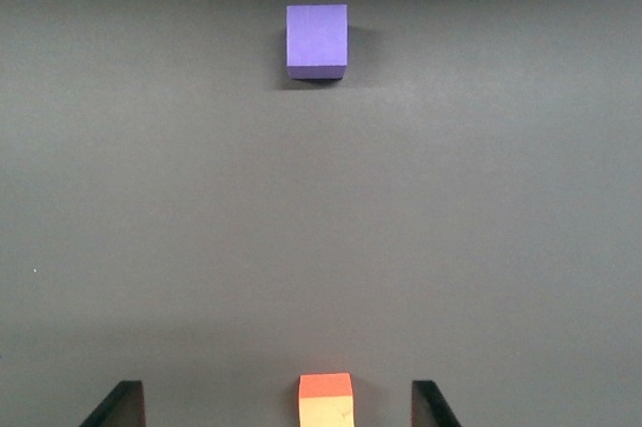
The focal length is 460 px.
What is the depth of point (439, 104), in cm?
52.2
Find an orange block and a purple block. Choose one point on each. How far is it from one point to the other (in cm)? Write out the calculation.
Orange block: pixel (328, 412), depth ≈ 51.3 cm
Purple block: pixel (316, 40), depth ≈ 46.4 cm
Offset across the image ≈ 39.9 cm
Depth offset = 51.3 - 46.4 = 4.9 cm
Total distance = sqrt(offset across the image^2 + depth offset^2) = sqrt(39.9^2 + 4.9^2) = 40.2 cm
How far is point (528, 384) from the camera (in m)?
0.556
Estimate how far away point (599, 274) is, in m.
0.538
